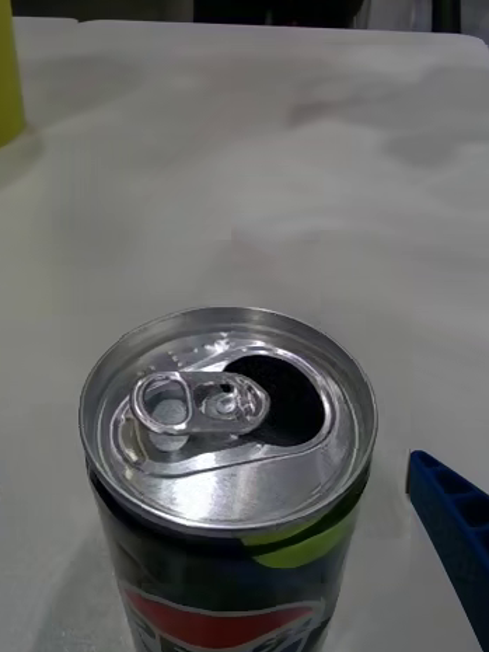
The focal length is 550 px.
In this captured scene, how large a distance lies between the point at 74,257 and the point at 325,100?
34.2 centimetres

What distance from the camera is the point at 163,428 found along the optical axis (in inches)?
3.74

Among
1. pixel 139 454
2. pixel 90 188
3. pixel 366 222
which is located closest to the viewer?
pixel 139 454

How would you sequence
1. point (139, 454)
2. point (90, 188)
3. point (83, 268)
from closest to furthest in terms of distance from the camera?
point (139, 454), point (83, 268), point (90, 188)

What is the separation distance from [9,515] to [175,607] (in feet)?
0.395

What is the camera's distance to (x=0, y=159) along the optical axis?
1.424 ft

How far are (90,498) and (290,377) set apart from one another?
12.5cm

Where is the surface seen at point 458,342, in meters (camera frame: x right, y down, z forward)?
(0.102, 0.008, 0.271)

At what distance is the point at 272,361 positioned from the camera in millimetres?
109

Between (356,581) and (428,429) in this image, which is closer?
(356,581)

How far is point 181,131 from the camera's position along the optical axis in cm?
48.3

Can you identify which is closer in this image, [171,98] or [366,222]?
[366,222]

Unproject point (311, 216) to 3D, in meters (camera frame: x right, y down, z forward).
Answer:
(0.044, -0.072, 0.365)

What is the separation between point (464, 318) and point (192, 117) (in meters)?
0.338

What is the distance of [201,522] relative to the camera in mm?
82

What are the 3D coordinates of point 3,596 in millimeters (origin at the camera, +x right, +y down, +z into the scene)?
(-76, 86, 170)

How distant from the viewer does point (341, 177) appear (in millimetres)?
411

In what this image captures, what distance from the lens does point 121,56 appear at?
0.680 metres

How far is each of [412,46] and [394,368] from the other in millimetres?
607

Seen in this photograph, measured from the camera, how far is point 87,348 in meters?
0.261

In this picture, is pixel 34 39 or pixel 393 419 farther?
pixel 34 39

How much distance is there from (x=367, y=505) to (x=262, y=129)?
0.373m

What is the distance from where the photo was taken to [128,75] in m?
0.619
